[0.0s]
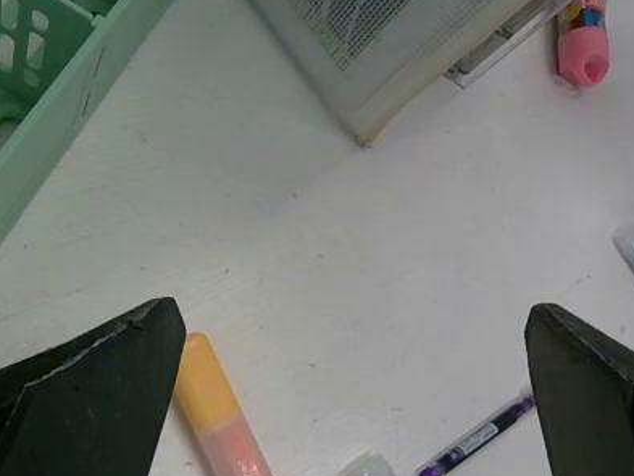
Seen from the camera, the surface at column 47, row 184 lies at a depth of 12.5 in.
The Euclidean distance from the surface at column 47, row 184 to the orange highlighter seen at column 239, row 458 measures 6.3 in.
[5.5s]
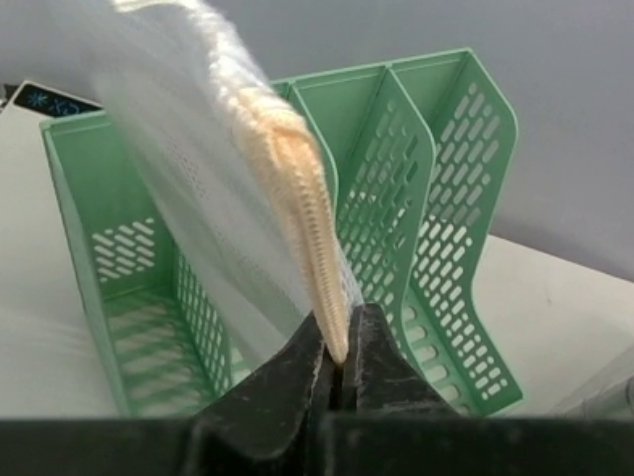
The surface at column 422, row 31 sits 22.5 in from the camera.
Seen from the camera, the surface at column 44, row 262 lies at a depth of 24.9 in.
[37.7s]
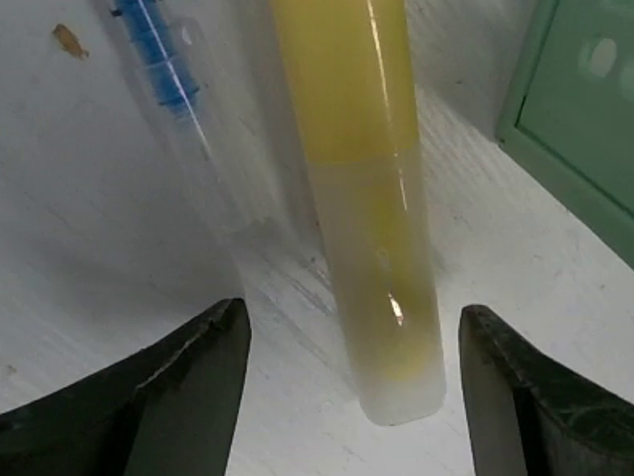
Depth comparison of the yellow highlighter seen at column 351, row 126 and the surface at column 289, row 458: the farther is the surface at column 289, row 458.
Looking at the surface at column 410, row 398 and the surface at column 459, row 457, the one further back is the surface at column 459, row 457.
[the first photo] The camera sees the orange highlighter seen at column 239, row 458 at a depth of 11.6 in.
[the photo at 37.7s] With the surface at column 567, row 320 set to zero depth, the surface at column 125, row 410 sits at -3.4 in.
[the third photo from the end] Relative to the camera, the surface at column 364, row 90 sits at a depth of 15.1 in.
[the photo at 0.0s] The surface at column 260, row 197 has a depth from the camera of 14.4 in.
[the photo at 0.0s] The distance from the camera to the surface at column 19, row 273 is 11.7 in.
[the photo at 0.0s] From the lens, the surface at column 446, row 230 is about 16.6 in away.
